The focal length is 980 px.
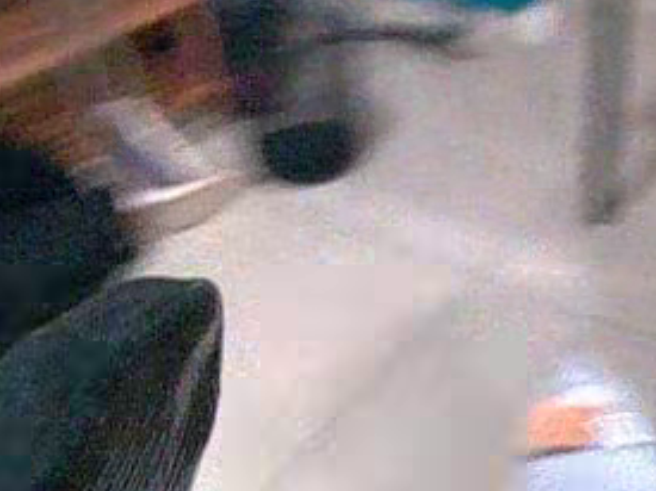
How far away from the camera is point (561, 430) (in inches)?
26.04

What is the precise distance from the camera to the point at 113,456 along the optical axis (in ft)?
0.254

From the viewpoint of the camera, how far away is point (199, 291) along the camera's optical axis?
100 mm

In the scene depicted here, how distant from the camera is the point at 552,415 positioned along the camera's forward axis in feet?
2.216

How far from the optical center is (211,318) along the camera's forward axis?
101 millimetres

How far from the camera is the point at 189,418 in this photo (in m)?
0.096

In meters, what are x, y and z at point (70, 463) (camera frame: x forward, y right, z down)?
(0.071, -0.018, 0.015)

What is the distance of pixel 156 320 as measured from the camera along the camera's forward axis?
86 millimetres

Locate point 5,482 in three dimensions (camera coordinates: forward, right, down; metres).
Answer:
(0.068, -0.021, 0.016)

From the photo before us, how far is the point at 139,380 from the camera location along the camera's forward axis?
82mm

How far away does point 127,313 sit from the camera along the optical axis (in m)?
0.087
